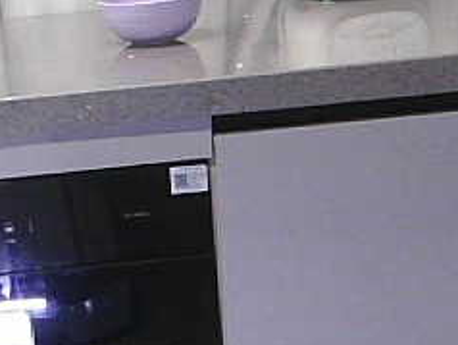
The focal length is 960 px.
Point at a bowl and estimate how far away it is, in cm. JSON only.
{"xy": [143, 16], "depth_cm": 116.9}
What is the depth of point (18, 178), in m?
1.035
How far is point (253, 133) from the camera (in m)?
1.019
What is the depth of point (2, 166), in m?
1.030
